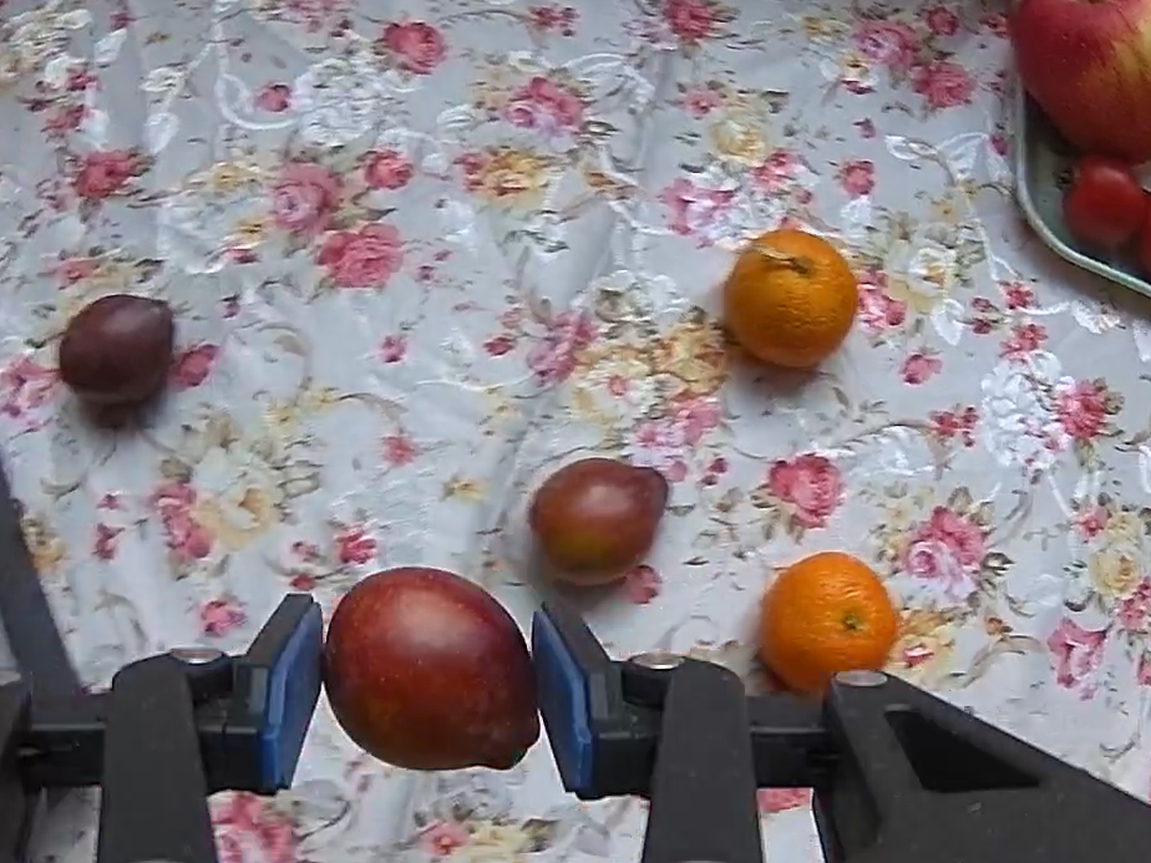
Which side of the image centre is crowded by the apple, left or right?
right
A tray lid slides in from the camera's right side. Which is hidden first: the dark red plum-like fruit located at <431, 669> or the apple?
the apple
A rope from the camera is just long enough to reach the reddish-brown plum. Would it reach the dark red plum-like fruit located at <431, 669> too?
yes
